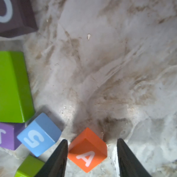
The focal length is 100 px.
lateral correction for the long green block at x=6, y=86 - left: 0.073 meters
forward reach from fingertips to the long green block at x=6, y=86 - 0.013 meters
